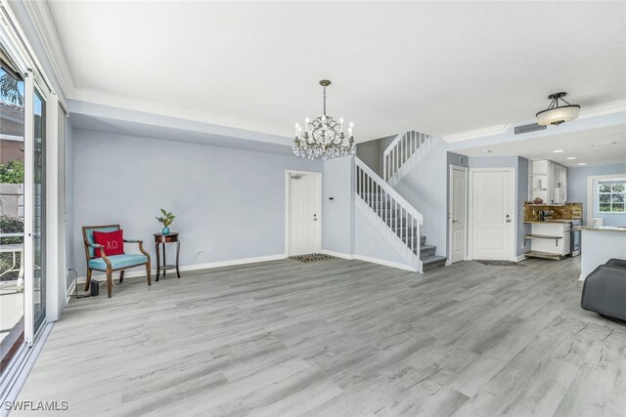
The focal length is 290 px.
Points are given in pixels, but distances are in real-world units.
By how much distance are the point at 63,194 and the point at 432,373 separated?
169 inches

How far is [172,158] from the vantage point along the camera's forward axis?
5.37 meters

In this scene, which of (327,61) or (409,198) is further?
(409,198)

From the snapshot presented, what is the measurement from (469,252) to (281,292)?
184 inches

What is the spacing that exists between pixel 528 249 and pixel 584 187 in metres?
3.23

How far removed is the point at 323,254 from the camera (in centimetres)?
723

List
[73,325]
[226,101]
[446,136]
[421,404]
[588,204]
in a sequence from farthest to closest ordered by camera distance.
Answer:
[588,204] > [446,136] > [226,101] > [73,325] > [421,404]

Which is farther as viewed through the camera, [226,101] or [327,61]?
[226,101]

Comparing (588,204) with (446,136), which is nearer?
(446,136)

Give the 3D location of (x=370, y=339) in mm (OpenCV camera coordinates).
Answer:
(549, 1257, 2803)

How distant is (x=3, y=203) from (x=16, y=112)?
31.5 inches

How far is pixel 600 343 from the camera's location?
109 inches

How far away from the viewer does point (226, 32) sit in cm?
250

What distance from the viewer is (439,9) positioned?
2172 mm

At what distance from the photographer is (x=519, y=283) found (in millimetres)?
4789

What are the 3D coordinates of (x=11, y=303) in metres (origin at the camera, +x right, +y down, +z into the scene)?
(-3.03, 0.95, 2.93)

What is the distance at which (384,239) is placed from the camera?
6.07 metres

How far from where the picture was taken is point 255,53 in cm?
282

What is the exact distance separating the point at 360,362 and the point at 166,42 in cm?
327

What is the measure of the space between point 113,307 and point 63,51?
2.86m

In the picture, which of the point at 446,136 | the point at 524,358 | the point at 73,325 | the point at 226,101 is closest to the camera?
the point at 524,358

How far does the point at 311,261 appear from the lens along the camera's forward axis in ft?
21.0

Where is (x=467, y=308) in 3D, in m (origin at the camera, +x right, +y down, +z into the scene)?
(1.92, 1.24, 3.64)
